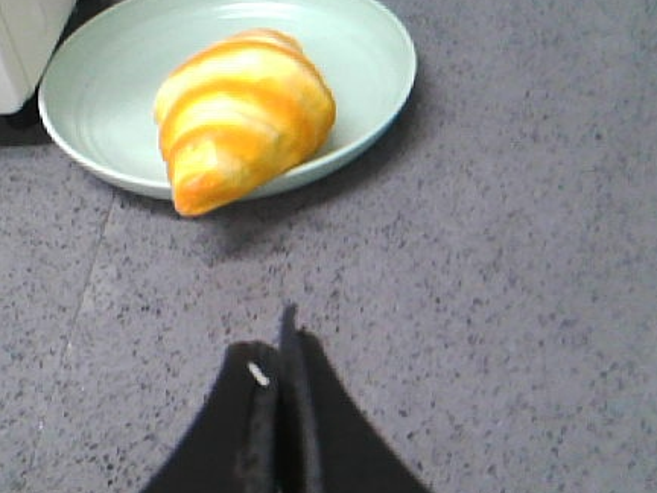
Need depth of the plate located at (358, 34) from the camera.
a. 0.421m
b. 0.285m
a
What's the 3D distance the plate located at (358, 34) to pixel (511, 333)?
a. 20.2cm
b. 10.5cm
a
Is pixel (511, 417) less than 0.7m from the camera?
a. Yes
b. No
a
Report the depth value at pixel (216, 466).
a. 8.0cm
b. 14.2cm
a
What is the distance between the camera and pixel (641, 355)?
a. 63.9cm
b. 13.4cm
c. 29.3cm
c
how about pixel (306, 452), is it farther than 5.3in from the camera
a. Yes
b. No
b
